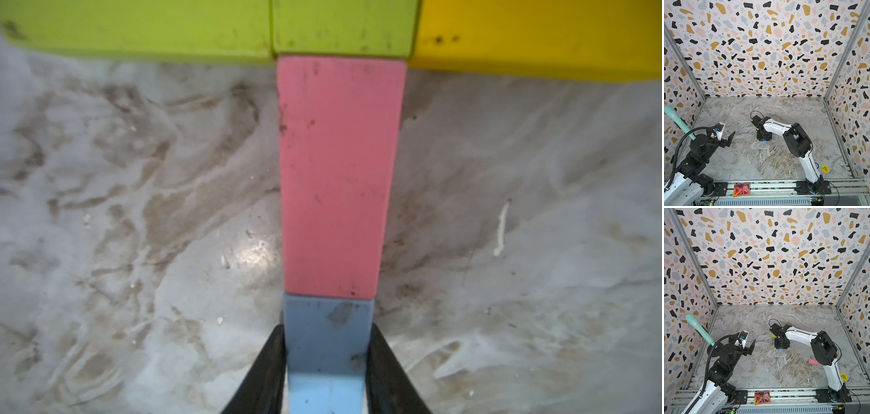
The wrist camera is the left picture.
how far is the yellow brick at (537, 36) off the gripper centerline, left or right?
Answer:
43 mm to the right.
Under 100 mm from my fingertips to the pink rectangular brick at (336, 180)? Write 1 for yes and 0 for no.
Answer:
1
